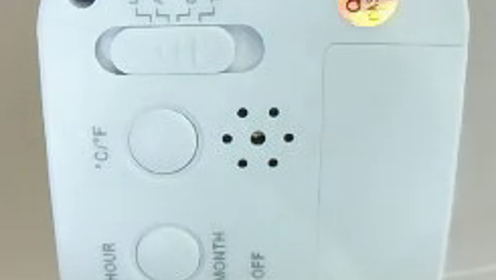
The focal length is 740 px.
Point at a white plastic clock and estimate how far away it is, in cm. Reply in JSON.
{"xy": [256, 72], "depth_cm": 10.4}
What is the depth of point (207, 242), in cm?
11.3
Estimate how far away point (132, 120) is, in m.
0.107
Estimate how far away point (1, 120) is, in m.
0.332
